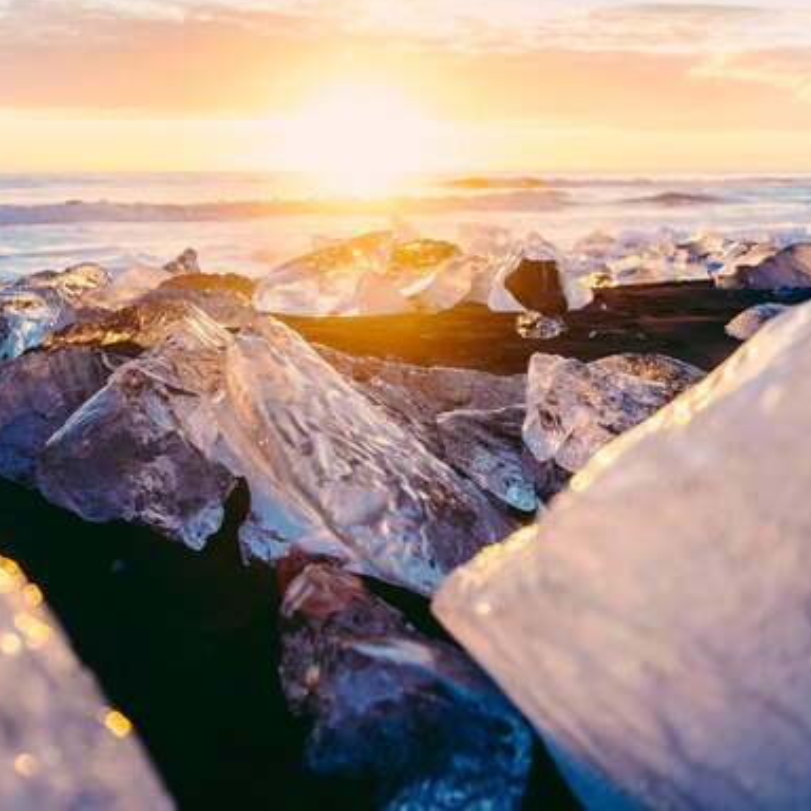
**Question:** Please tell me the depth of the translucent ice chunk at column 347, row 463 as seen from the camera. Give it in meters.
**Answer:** 2.62 m.

